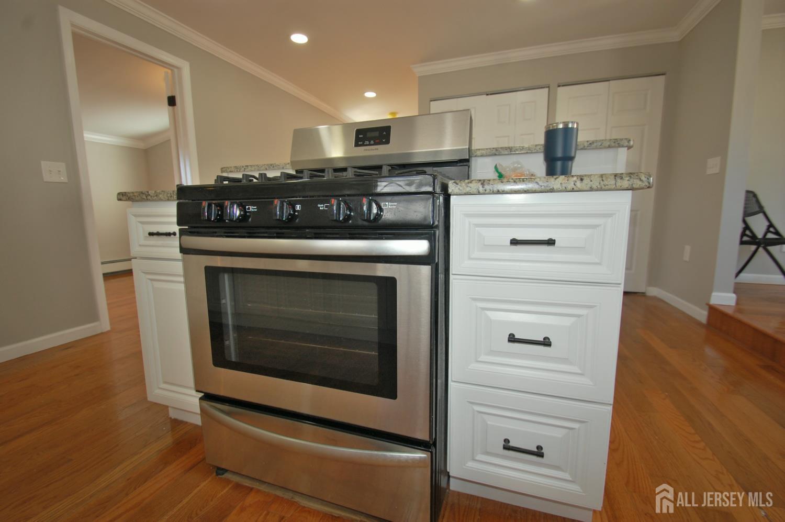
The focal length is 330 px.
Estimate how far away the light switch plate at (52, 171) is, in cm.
206.9
